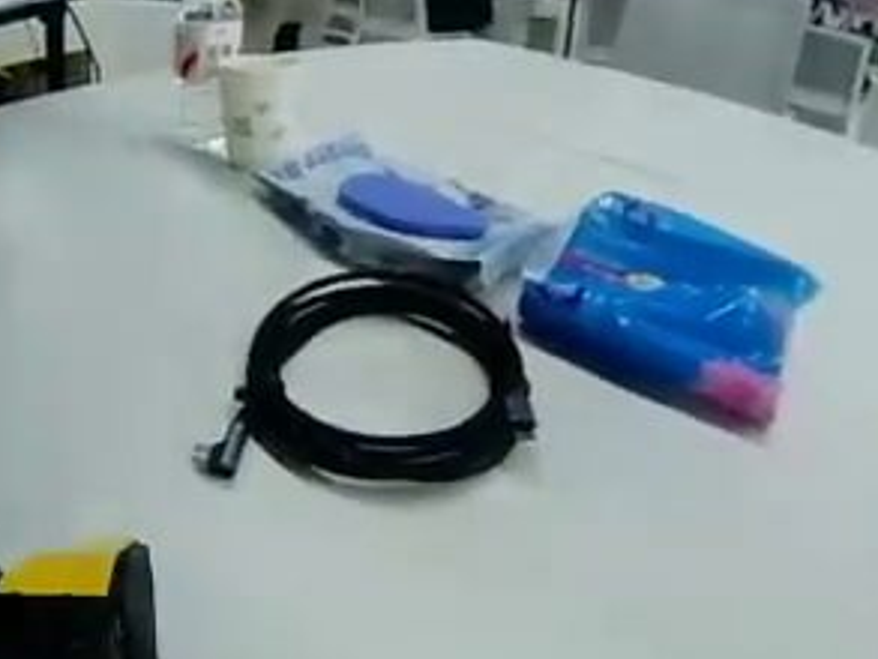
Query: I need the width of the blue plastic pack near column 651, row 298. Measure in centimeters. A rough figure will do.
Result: roughly 12 cm
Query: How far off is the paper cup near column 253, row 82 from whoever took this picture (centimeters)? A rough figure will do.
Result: roughly 43 cm
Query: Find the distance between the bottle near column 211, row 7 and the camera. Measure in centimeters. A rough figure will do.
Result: roughly 45 cm
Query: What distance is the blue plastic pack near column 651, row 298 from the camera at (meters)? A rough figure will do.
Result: roughly 0.30 m
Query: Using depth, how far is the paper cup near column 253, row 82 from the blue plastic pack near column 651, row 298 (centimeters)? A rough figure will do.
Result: roughly 33 cm
